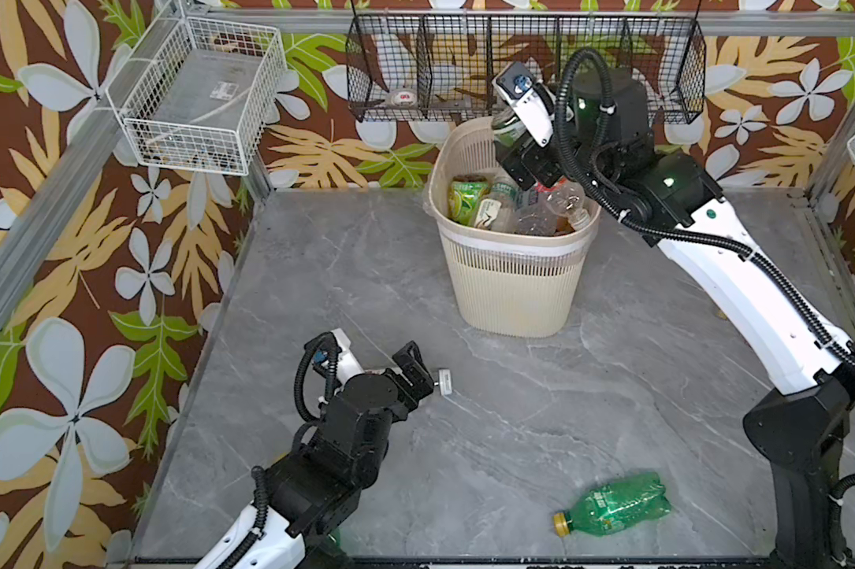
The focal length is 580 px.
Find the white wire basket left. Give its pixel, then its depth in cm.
(198, 92), 87.0 cm
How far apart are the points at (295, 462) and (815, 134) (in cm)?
108.9
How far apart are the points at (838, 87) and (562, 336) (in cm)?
68.6
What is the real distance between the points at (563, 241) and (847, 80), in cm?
67.4
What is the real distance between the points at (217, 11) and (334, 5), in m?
0.196
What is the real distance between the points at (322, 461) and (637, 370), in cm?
55.1
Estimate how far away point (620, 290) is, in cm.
106.5
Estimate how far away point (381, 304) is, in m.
1.061
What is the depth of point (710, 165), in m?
1.211
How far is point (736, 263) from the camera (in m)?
0.512
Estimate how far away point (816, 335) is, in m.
0.497
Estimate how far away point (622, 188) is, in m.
0.542
